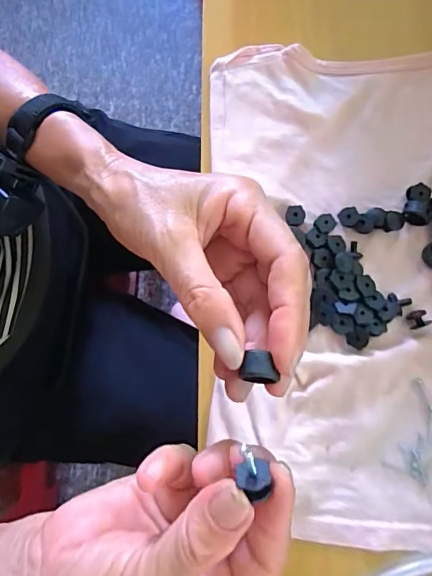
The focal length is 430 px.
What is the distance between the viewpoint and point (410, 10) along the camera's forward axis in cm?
33.9

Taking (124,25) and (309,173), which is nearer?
(309,173)

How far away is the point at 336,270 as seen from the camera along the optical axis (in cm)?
29.9

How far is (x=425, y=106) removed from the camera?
311 mm

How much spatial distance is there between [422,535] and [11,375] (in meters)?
0.382

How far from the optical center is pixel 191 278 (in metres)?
0.194

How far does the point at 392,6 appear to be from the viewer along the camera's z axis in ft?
1.106

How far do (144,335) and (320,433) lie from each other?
204 millimetres

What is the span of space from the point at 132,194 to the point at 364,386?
0.634 ft

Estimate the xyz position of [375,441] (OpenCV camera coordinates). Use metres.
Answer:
(0.096, 0.087, 0.310)

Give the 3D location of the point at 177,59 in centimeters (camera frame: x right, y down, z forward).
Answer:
(-8.0, -49.0, 83.8)

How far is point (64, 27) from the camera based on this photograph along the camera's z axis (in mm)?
840

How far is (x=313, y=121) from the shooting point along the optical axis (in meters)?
0.308

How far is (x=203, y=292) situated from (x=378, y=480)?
19.3 centimetres

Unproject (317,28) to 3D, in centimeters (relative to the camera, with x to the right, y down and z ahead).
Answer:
(9.0, -23.0, 35.1)

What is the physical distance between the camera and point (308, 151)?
0.310 m

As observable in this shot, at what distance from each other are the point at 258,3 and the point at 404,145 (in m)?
0.172

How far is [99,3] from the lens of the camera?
0.842 m

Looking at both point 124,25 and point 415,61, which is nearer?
point 415,61

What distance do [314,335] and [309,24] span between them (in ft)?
0.857
